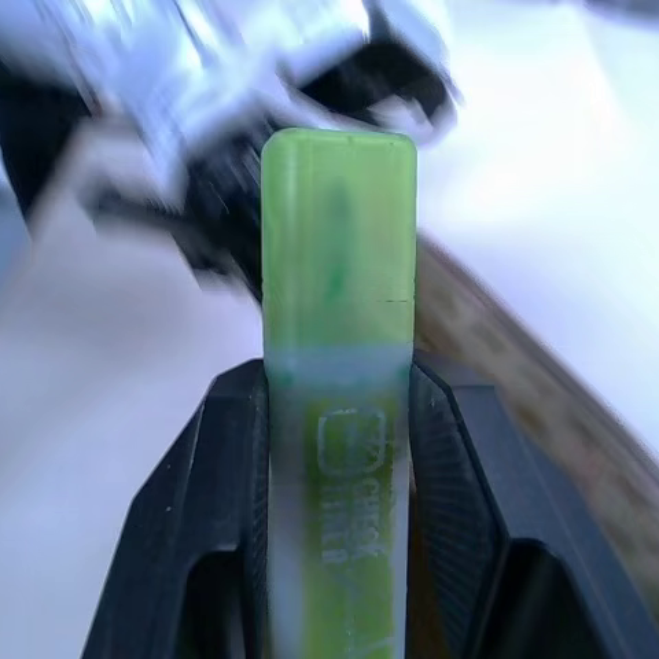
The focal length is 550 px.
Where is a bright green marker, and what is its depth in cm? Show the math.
Pixel: (338, 188)
Edges: (271, 394), (407, 394)
Apparent span = 407 − 271 = 136 px
Real span ≈ 2.3 cm
Depth = focal length × real span ÷ apparent span = 550 × 2.3 ÷ 136 = 9.3 cm
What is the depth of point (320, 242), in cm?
8.8
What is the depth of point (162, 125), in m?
0.177
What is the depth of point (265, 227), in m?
0.092
